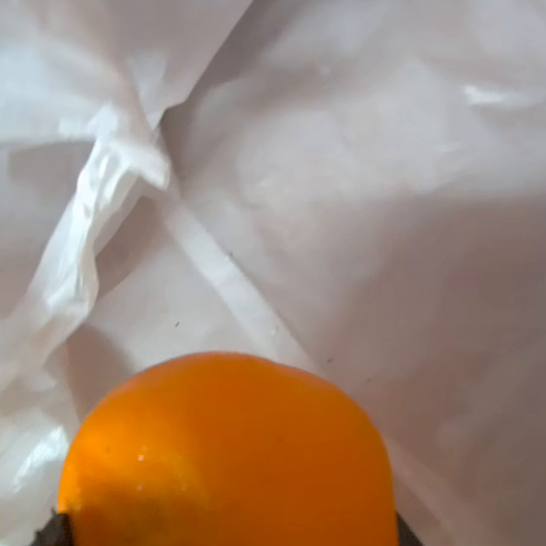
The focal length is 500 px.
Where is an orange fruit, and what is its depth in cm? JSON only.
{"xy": [224, 482], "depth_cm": 7.2}
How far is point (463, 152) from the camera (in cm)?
14.2
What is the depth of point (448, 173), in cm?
14.4
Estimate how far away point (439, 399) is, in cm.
13.8
